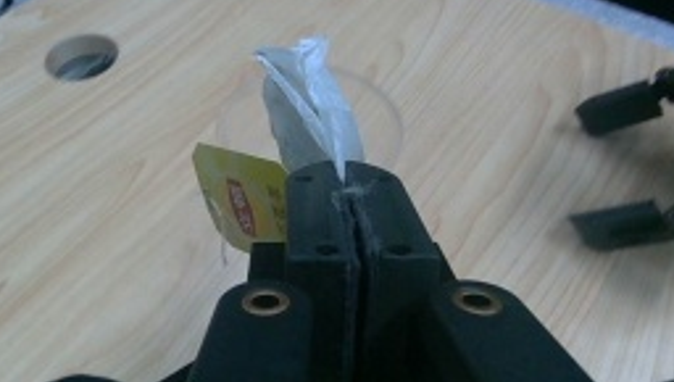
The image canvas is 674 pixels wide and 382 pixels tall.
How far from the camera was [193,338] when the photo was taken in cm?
26.1

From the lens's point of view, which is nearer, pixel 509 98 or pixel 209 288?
pixel 209 288

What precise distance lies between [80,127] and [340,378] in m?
0.306

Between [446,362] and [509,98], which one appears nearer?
[446,362]

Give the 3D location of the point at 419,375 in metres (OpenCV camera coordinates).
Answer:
(0.011, 0.026, 0.081)

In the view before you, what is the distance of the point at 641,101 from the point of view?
12.91 inches

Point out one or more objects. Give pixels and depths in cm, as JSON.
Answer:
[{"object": "tea bag", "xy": [306, 114], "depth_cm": 12.7}]

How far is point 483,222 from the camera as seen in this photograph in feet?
1.029

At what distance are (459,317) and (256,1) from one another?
39.6cm

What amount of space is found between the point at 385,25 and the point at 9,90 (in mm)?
261

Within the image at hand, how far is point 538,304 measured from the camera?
0.285m

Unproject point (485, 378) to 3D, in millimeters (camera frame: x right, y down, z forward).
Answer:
(15, 20, 62)

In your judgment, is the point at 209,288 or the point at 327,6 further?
the point at 327,6

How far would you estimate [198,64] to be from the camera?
0.380 meters

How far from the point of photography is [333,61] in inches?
15.30

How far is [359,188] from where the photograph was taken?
106 millimetres

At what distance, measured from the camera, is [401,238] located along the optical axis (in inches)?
3.41

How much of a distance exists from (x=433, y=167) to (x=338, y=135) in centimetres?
21.7
